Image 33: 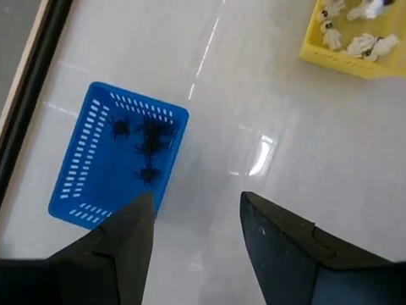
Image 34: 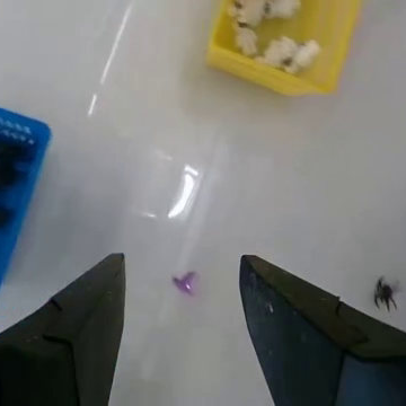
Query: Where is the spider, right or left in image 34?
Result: right
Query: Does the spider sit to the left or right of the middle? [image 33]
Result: left
